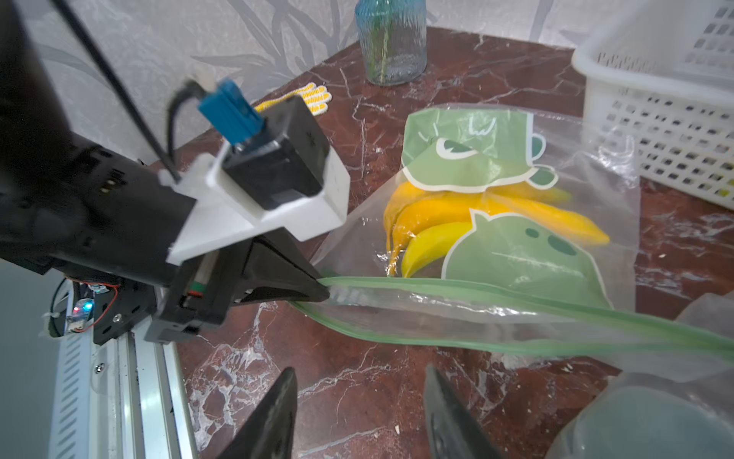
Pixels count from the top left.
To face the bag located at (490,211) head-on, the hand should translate 10.8 centimetres to the right and 0.6 centimetres up.
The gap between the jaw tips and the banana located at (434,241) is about 15.7 centimetres.
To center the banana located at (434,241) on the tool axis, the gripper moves 6.6 centimetres to the right and 2.3 centimetres down.
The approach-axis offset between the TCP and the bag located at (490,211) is 13.8 centimetres.
